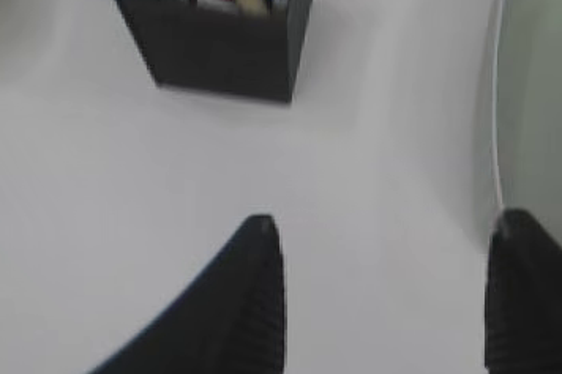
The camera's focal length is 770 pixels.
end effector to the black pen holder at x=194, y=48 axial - 22.4 cm
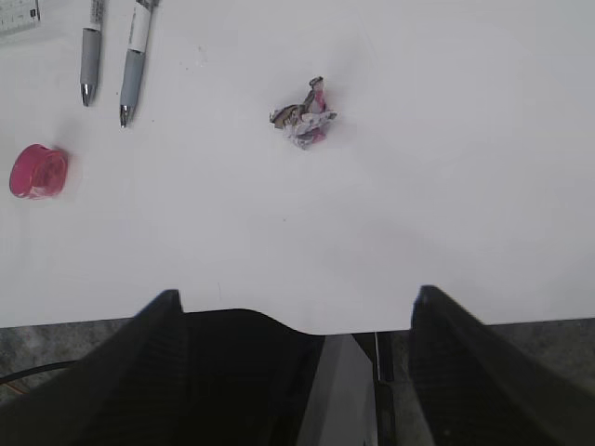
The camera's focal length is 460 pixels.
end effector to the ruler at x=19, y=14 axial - 27.8 cm
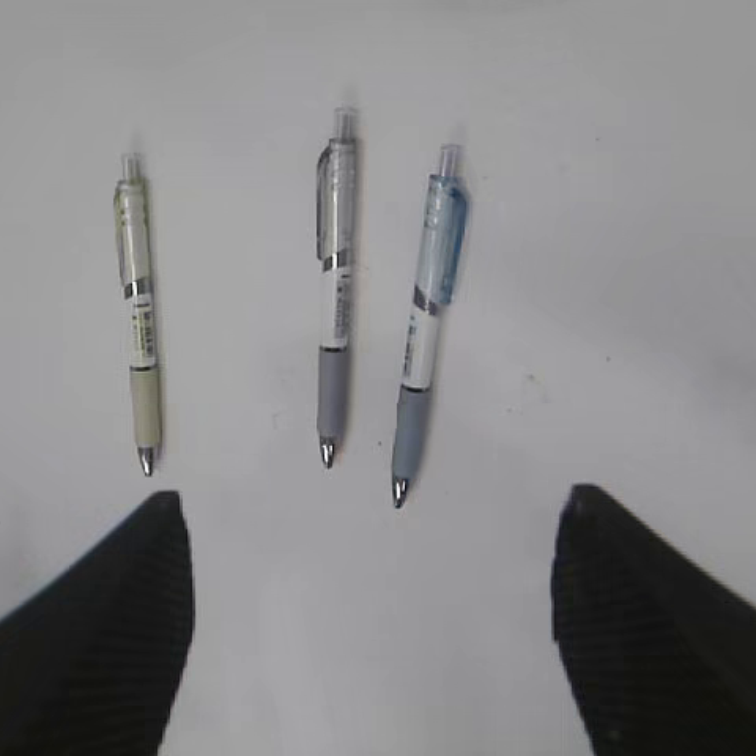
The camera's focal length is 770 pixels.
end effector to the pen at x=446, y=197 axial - 18.7 cm
